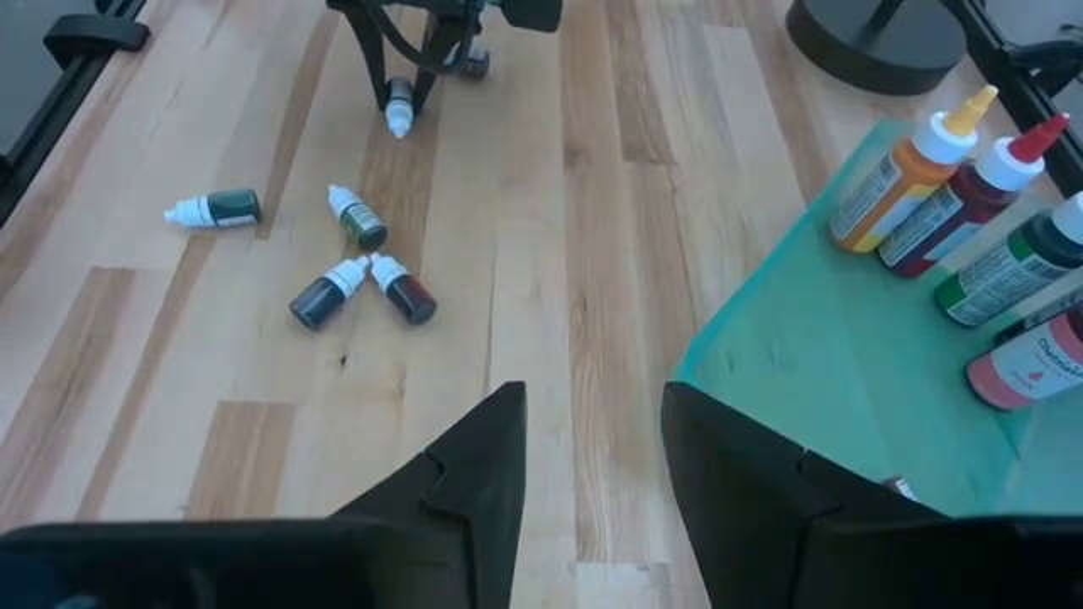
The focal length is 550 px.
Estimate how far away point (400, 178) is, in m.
0.358
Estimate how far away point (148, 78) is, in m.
0.377
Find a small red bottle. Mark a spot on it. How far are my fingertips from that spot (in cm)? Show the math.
Where the fingertips would meet: at (596, 401), depth ≈ 10.9 cm
Small red bottle: at (990, 178), depth ≈ 29.6 cm
Ahead = object depth − fingertip depth = 29.6 − 10.9 = 18.7 cm
Right of the fingertips ≈ 23.3 cm
Down from the fingertips ≈ -8.9 cm
Distance = √(ahead² + right² + down²) = √(18.7² + 23.3² + (-8.9)²) = 31.2 cm
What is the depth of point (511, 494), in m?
0.083
